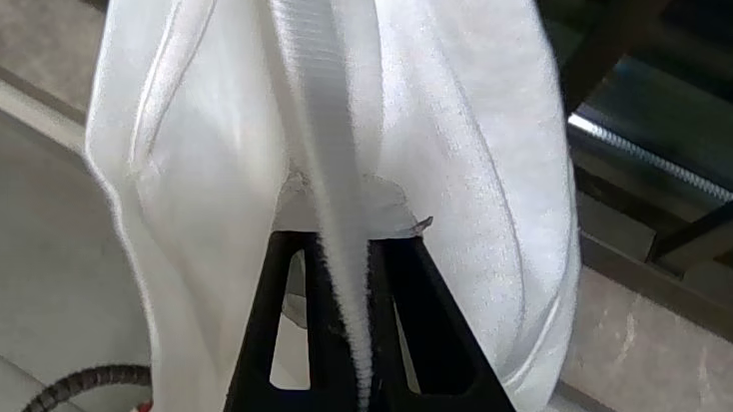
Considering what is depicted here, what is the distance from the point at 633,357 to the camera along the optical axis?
0.522 metres

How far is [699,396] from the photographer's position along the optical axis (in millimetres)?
517

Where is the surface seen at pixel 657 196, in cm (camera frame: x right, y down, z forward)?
(21.3, -0.7, 50.9)

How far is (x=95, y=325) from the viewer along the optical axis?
708 mm

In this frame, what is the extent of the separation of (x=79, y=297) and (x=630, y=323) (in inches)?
22.42

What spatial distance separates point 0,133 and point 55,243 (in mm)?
169

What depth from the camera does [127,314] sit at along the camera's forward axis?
717 mm

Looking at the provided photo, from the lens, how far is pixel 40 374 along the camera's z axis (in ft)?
2.252

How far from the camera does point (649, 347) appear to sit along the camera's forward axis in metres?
0.525

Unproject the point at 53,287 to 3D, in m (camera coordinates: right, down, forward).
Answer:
(-0.368, 0.096, 0.717)

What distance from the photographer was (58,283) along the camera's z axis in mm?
719

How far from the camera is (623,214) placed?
50.0cm

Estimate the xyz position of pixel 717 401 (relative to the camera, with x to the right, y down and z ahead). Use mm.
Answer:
(261, 148, 517)

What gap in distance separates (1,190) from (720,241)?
0.740 m

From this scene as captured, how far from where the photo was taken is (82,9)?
0.570 m
